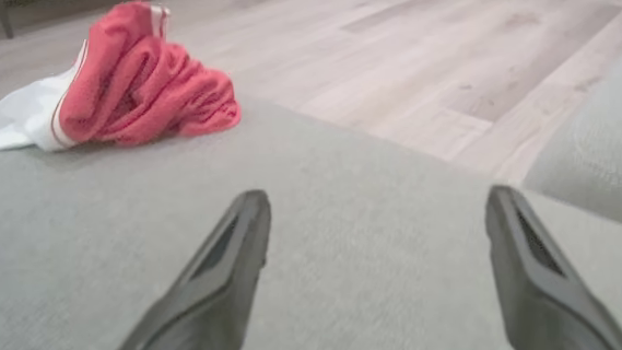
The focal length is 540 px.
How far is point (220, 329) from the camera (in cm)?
8.1
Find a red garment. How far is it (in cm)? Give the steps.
Position in the image: (147, 94)
Edges: (130, 2), (151, 140)
Apparent size = sqrt((151 - 130)**2 + (140 - 2)**2) = 140 px
True size ~ 10.9 cm
Distance = focal length * true size / apparent size = 540 * 10.9 / 140 = 42.0 cm
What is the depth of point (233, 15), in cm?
196.8
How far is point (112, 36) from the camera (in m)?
0.411
